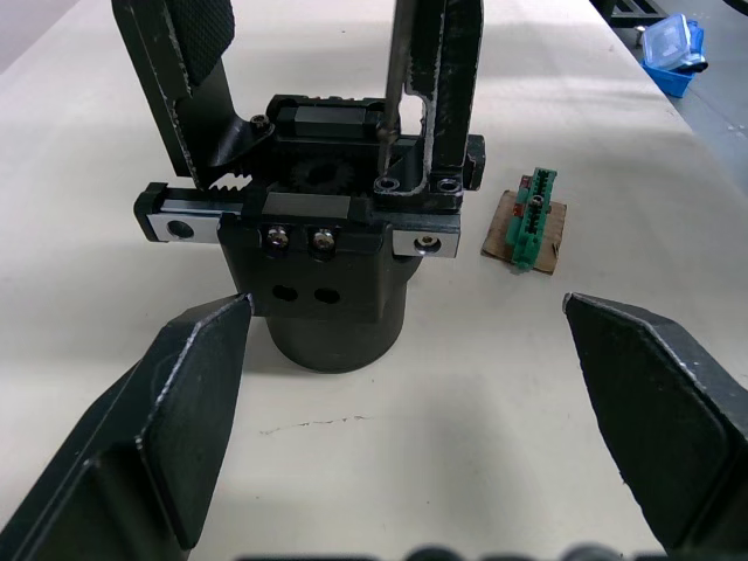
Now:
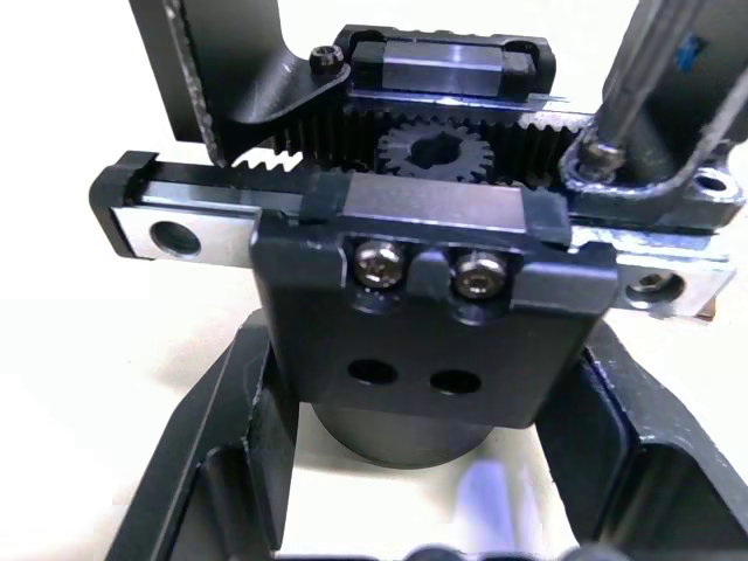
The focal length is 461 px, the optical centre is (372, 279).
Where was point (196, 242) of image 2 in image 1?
[191, 231]
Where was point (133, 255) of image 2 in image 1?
[157, 240]
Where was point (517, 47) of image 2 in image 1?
[375, 107]
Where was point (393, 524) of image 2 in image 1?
[321, 404]
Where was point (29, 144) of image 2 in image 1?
[53, 164]
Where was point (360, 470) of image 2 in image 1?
[302, 374]
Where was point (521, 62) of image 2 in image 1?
[376, 117]
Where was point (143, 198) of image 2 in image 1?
[161, 208]
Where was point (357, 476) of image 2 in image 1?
[300, 378]
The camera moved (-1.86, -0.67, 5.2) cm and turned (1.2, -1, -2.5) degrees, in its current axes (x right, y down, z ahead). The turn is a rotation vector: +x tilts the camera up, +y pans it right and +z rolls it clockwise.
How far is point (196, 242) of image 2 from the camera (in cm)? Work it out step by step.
Same point in image 1: (191, 231)
Lens distortion: small
Without the rotation = (191, 231) rotated by (-1.2, 1, 2.5) degrees = (203, 233)
Parallax in y = 233 - 242 = -9 px, too small to triangulate
Depth by eye ~ 6.2 cm
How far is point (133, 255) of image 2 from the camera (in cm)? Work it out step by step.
Same point in image 1: (157, 240)
Lens distortion: small
Without the rotation = (157, 240) rotated by (-1.2, 1, 2.5) degrees = (169, 241)
Parallax in x = 169 - 133 = 36 px
Pixels from centre = 169 - 372 = -203 px
Depth = (focal length * move right - pixels from centre * move ahead) / parallax = (461 * (-1.86) - (-203) * 5.2) / 36 = (-857.46 - (-1055.6)) / 36 = 198.14 / 36 = 5.5 cm
